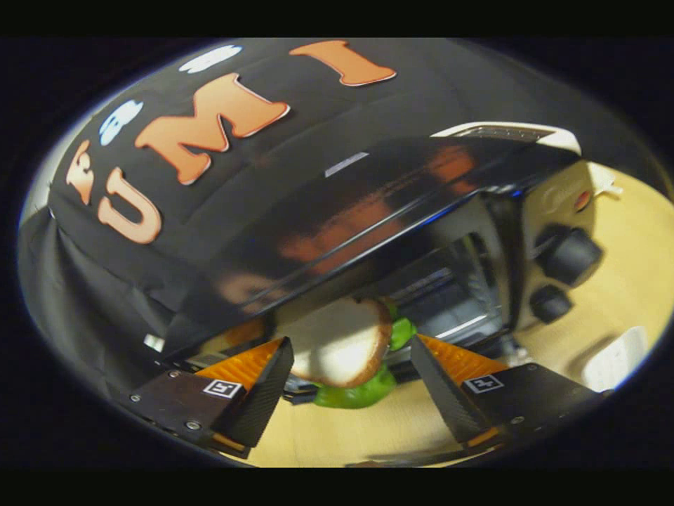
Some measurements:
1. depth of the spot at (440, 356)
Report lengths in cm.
Close to 10.3 cm.
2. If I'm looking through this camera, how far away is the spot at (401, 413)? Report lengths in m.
Estimated at 0.161 m.
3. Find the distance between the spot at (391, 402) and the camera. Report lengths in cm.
The spot at (391, 402) sits about 17.6 cm away.
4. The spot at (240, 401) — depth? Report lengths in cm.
That's 6.7 cm.
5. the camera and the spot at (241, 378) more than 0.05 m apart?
yep
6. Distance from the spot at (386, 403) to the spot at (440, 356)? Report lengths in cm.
13.1 cm or so.
